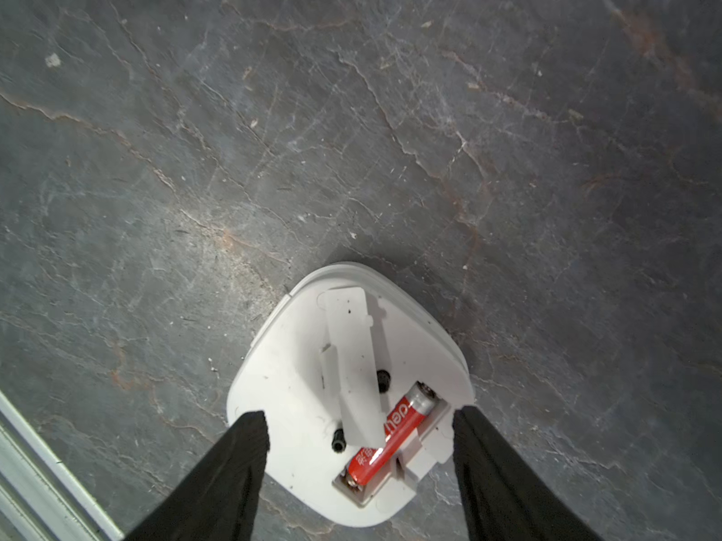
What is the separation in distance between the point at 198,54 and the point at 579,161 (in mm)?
189

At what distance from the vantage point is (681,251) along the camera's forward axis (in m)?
0.15

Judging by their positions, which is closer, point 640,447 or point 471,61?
point 471,61

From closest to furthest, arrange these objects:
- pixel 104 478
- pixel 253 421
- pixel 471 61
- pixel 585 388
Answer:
1. pixel 253 421
2. pixel 471 61
3. pixel 585 388
4. pixel 104 478

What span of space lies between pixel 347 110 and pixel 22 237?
0.19 m

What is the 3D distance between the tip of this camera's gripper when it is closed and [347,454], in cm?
4.1

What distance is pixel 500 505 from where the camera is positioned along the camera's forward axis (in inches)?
2.64

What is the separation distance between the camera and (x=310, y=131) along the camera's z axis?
147 mm

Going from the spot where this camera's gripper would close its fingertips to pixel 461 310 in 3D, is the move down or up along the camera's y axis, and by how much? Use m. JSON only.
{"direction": "up", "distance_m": 0.029}

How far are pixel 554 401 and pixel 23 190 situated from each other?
0.30 metres

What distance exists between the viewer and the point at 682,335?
0.501 feet

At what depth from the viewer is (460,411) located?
0.10 meters

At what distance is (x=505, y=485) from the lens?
67 mm

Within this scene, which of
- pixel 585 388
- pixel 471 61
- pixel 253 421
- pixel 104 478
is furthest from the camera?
pixel 104 478

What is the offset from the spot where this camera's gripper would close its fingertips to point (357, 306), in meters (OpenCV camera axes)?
(-0.001, -0.035, 0.018)

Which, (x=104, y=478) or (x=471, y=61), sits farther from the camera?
(x=104, y=478)

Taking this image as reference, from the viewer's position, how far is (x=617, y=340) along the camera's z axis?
0.15 metres

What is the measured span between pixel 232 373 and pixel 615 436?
0.21 metres

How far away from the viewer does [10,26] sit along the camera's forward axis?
0.486ft

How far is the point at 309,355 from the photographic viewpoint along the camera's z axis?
123mm

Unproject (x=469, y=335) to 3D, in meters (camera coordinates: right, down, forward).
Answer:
(0.056, 0.031, 0.159)

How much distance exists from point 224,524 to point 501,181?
0.15 meters

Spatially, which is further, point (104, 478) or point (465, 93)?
point (104, 478)

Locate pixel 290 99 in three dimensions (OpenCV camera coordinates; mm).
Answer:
(-34, -77, 145)

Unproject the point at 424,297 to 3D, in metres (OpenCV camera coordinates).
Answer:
(0.033, 0.013, 0.156)

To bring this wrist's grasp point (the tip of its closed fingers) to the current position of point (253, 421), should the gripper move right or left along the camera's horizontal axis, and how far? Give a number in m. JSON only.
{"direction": "left", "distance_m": 0.031}

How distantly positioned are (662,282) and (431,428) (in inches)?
5.21
